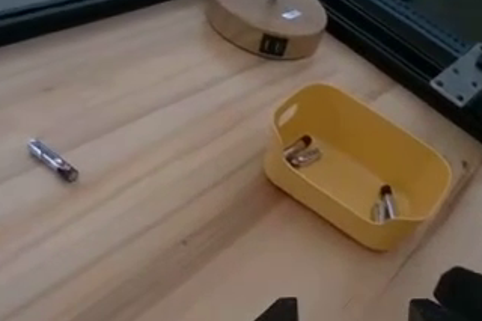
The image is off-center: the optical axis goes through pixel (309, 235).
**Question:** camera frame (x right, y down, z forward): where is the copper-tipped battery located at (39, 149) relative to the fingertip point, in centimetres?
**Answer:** [-21.2, -8.3, 25.4]

